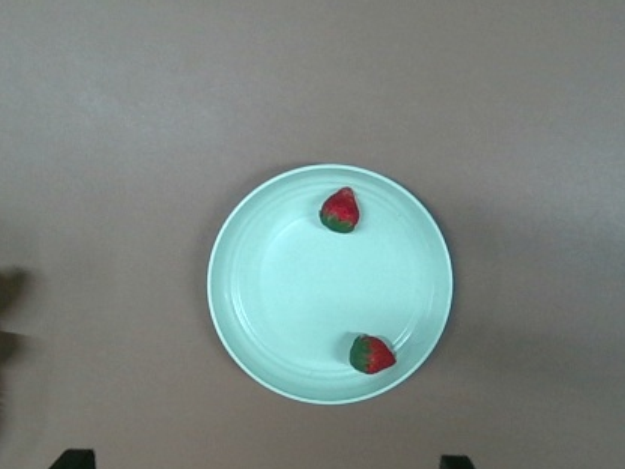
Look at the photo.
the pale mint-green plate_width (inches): 7.8
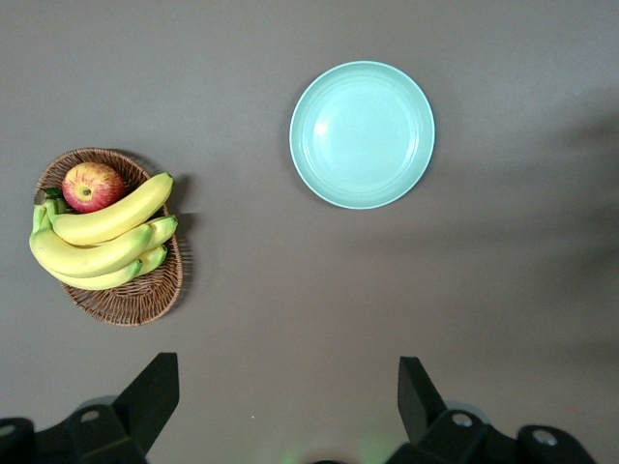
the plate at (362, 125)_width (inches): 7.8
